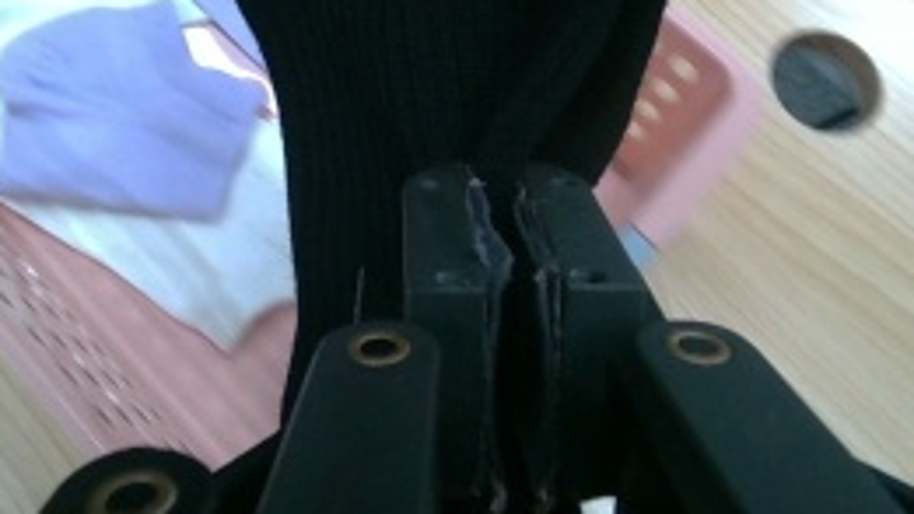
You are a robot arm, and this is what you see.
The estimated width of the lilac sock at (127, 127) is nine centimetres.
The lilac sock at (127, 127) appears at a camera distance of twenty-nine centimetres.
